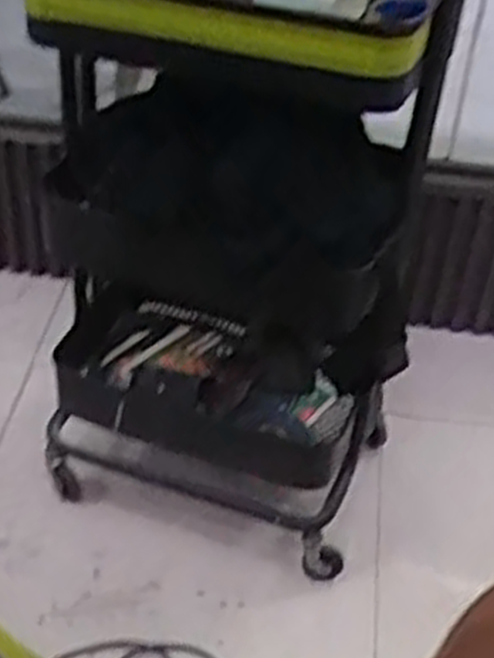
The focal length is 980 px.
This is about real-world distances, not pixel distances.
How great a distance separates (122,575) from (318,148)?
0.642 meters

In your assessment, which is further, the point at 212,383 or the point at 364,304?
the point at 212,383

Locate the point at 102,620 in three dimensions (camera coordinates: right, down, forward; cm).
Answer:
(-19.6, 39.7, 130.2)

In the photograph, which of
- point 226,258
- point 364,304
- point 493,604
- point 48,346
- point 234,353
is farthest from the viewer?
point 48,346

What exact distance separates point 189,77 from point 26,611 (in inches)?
28.86

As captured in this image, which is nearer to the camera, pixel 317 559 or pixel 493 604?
pixel 493 604

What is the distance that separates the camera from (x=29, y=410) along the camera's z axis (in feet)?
5.157

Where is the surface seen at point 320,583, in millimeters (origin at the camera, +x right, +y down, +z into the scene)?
(103, 358, 1359)

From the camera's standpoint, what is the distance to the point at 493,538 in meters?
1.424

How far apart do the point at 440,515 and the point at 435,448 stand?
149 millimetres

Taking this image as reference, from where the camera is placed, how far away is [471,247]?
1.726 meters

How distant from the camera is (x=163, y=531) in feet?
4.611

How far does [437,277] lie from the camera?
1754mm

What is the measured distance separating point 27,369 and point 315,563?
2.047 ft

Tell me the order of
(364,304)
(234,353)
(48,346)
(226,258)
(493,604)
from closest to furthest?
(493,604) → (364,304) → (226,258) → (234,353) → (48,346)

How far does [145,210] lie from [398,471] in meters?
0.600

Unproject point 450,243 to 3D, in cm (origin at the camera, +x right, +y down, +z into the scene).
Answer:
(35.1, -14.7, 172.3)

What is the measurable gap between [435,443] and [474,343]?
31.0 centimetres

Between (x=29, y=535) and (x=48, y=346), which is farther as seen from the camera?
(x=48, y=346)

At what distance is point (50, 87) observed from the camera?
260.3 cm

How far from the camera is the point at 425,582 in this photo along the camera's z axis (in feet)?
4.487

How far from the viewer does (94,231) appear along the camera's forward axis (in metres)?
1.267

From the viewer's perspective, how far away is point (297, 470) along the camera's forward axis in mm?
1357
